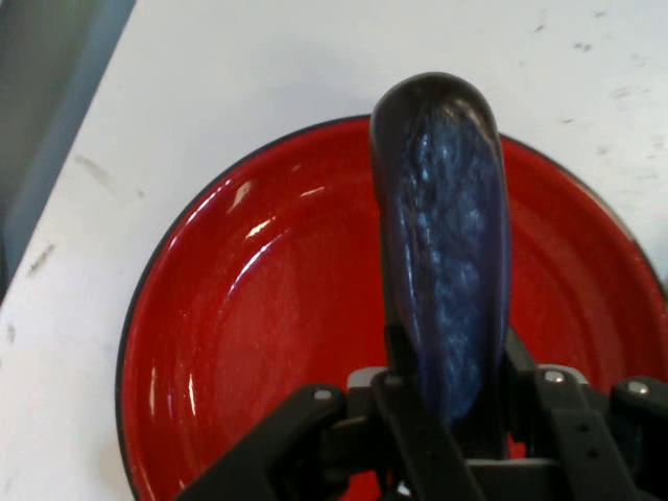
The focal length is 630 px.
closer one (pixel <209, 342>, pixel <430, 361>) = pixel <430, 361>
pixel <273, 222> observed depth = 12 in
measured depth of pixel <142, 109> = 14 in
